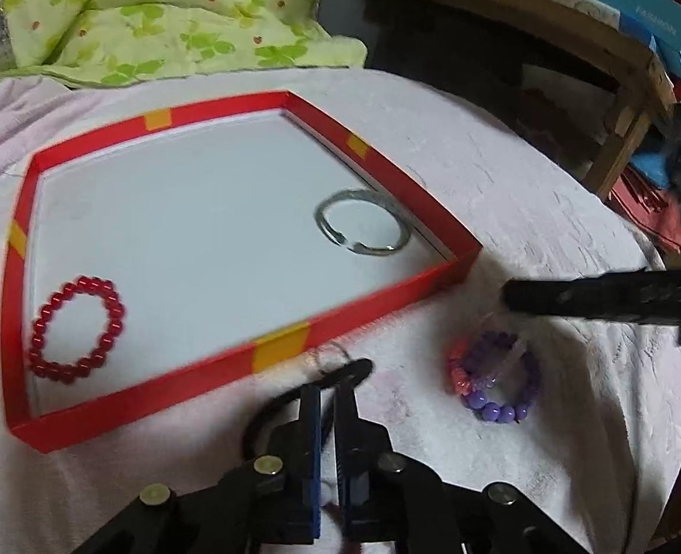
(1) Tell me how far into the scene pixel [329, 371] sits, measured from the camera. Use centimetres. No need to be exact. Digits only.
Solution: 16
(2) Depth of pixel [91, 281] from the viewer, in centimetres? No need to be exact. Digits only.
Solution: 16
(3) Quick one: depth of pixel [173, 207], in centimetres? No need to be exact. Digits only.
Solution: 22
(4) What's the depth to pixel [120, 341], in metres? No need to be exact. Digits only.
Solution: 0.15
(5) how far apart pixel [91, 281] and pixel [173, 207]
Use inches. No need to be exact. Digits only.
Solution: 3
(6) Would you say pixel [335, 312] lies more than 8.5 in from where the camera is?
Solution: nope
